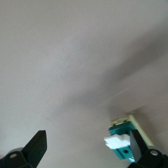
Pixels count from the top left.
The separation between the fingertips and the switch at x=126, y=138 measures 79 mm.
